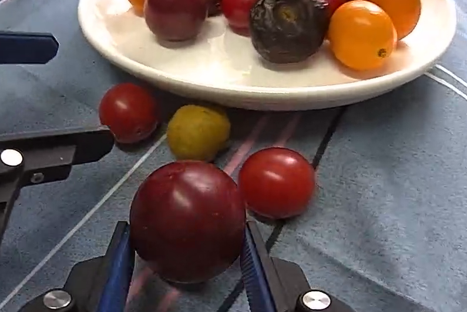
<question>Measuring horizontal pixel position from the image's left edge, is the small red tomato at pixel (277, 182) nearer to that edge than the yellow-green fruit at pixel (199, 132)?
(A) yes
(B) no</question>
<answer>(B)</answer>
<question>After flipping this image so top swaps with bottom, is the wide white ceramic plate at pixel (436, 46) on the right or left?
(A) right
(B) left</question>
<answer>(A)</answer>
<question>Asked which side of the yellow-green fruit at pixel (199, 132) the small red tomato at pixel (277, 182) is on, which answer would be a lie, left or right?
(A) left
(B) right</question>
<answer>(A)</answer>
